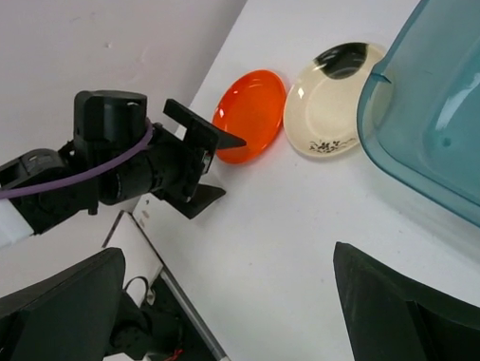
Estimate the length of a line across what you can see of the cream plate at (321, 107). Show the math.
True size ≈ 15.0 cm
Edges: (312, 156), (344, 43)
Size in pixels = √((344 - 312)² + (156 - 43)²) = 117 px
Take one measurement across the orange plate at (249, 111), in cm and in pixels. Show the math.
True size ≈ 14.8 cm
Edges: (226, 162), (270, 72)
Size in pixels = √((270 - 226)² + (162 - 72)²) = 100 px
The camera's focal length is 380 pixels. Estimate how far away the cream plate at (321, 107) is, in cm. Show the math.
Depth = focal length × true size / size in pixels = 380 × 15.0 / 117 = 48.7 cm
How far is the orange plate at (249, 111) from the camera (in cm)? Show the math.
Depth = focal length × true size / size in pixels = 380 × 14.8 / 100 = 56.2 cm
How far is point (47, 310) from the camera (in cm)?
9.1
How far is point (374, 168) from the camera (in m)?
0.420
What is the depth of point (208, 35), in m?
0.715
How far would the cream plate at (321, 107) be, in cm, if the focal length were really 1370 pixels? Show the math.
Depth = focal length × true size / size in pixels = 1370 × 15.0 / 117 = 175.6 cm
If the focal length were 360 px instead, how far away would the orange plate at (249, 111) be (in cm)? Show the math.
Depth = focal length × true size / size in pixels = 360 × 14.8 / 100 = 53.3 cm
